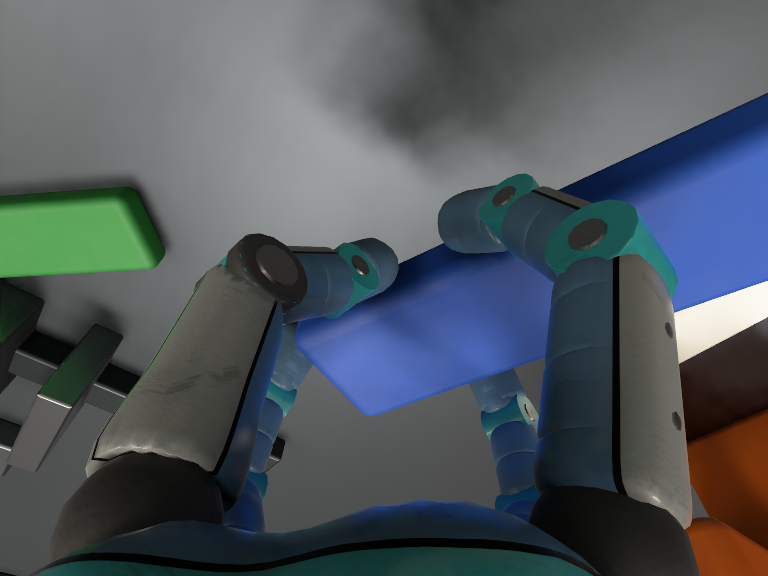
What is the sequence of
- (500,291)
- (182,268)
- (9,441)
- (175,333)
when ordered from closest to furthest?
(175,333) < (500,291) < (182,268) < (9,441)

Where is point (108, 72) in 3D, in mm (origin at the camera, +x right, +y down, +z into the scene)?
(-123, -96, 192)

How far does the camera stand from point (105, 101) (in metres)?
0.200

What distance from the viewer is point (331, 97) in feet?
0.641

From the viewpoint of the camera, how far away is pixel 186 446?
0.046 m

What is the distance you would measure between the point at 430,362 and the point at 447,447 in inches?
10.52

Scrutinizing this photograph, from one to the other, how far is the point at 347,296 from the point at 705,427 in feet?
1.214

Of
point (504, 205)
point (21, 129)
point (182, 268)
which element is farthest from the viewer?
point (182, 268)

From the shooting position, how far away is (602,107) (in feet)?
0.636

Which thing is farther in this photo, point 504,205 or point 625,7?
point 625,7

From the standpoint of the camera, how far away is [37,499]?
0.459 metres

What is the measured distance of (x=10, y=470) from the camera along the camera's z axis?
42.2 centimetres

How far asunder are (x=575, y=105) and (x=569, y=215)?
15.0 cm

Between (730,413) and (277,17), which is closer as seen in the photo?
(277,17)

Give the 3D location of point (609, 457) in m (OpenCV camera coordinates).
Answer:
(0.023, 0.018, 0.045)

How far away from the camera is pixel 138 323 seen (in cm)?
29.0

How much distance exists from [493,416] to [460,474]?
0.962ft

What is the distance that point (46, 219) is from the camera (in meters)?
0.220

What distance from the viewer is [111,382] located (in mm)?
307

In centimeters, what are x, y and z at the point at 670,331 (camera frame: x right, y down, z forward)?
(3.7, 0.6, 5.6)

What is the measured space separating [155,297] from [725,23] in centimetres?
32.0

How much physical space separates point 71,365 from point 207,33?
210mm
